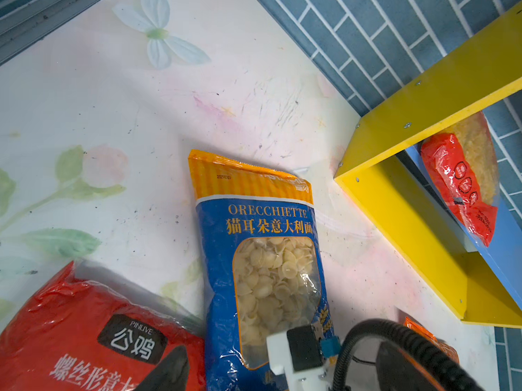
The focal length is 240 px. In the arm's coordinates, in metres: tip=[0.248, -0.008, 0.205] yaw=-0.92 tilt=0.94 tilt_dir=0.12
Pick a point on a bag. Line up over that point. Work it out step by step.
Bag: pixel (253, 202)
Spot straight below the gripper: (174, 320)
Offset right in the picture ≈ 0.066 m
Offset up in the picture ≈ 0.120 m
Picture right, in the arm's axes = (cos(yaw), sin(yaw)) = (cos(-0.92), sin(-0.92)) = (0.606, -0.796)
Picture up, in the arm's axes = (-sin(yaw), cos(yaw)) = (0.796, 0.606)
Move = offset right · picture right + offset up · picture up = 0.066 · (0.606, -0.796) + 0.120 · (0.796, 0.606) = (0.136, 0.020) m
Target = tip + move = (0.248, -0.008) + (0.136, 0.020) = (0.384, 0.012) m
Distance to move = √(0.136² + 0.020²) = 0.137 m
Already lined up (within 0.02 m)? 0.137 ≥ 0.02, so no
